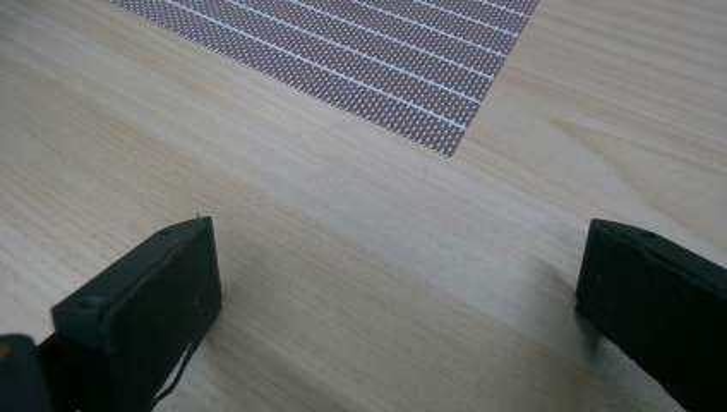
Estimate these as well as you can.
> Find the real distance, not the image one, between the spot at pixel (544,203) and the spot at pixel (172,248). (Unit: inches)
4.7 inches
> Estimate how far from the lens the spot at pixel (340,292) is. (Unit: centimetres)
The spot at pixel (340,292) sits about 11.9 centimetres away.
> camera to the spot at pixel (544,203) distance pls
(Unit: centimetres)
I'd say 13.3 centimetres.
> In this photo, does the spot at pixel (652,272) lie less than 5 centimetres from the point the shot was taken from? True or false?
false
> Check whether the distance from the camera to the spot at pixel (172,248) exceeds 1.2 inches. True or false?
true
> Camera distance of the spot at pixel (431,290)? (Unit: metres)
0.119 metres.
